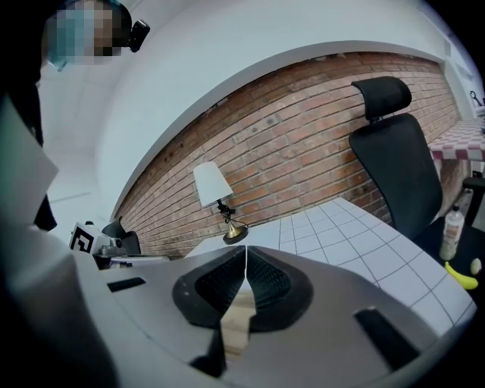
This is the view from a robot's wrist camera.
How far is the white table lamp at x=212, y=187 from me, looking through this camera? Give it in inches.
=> 18.6
